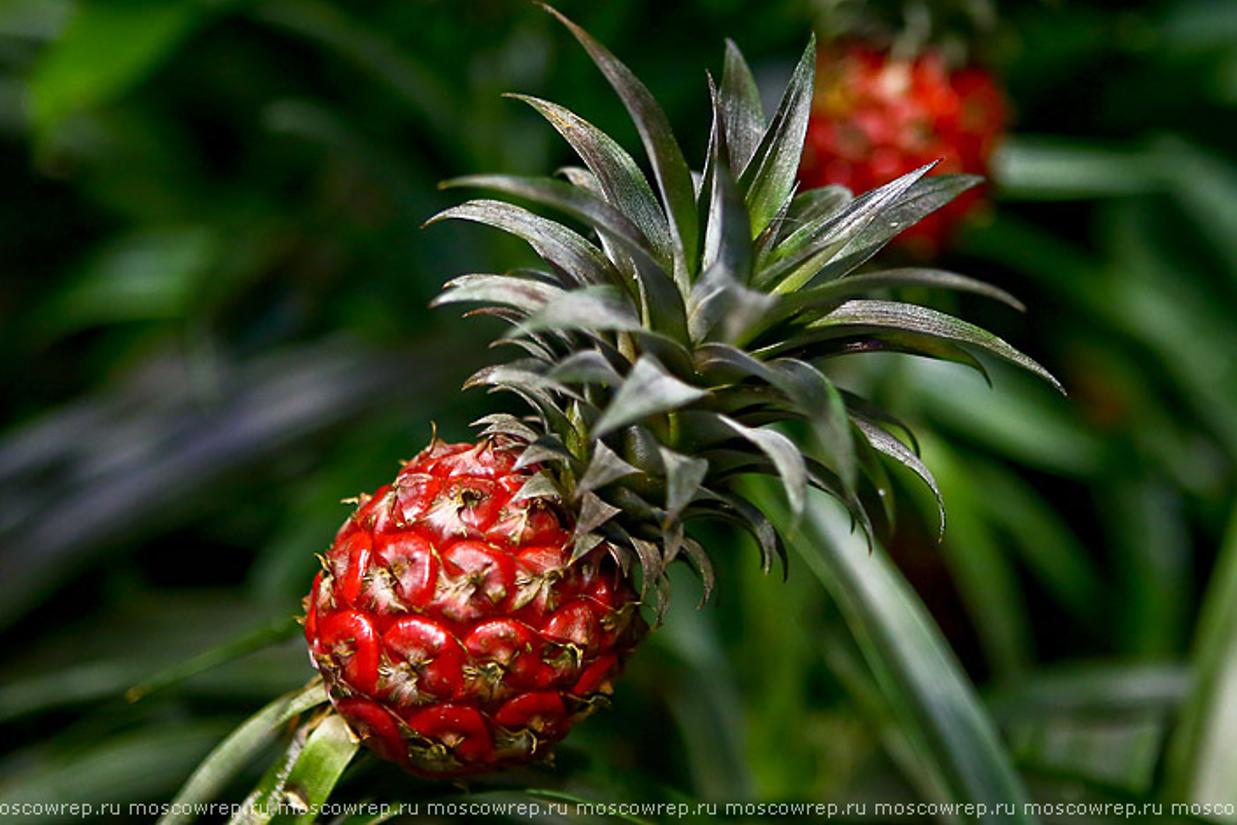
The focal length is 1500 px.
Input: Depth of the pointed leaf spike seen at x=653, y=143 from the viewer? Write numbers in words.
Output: Thirteen inches
